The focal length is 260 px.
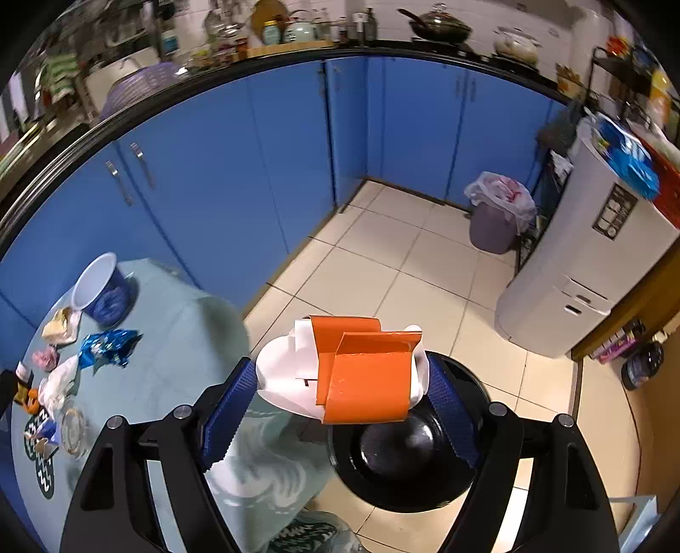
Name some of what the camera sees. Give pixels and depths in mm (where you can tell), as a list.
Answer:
- orange-and-white carton (344, 374): 91 mm
- black bin (403, 450)

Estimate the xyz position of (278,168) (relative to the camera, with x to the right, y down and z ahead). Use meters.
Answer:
(-0.200, -0.391, 0.770)

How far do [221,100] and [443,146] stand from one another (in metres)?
0.980

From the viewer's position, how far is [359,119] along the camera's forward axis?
3.422 ft

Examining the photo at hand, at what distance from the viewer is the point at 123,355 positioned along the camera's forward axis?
0.198 metres

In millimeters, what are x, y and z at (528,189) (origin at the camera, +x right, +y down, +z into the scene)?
(887, -469, 923)

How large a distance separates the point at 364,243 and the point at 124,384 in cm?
104.5

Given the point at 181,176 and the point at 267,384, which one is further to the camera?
the point at 181,176

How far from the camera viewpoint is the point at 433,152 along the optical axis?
1.079 meters

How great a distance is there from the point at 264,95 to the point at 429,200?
1030 mm

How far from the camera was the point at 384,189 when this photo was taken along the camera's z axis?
4.537ft

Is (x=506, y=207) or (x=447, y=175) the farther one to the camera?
(x=447, y=175)

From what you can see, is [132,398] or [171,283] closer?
[132,398]

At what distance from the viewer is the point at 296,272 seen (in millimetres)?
1053

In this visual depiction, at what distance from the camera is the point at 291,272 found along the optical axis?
1.054 meters

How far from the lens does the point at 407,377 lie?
9.1 cm

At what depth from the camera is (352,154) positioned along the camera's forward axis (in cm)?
113.4

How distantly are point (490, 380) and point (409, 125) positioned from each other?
1.136 m
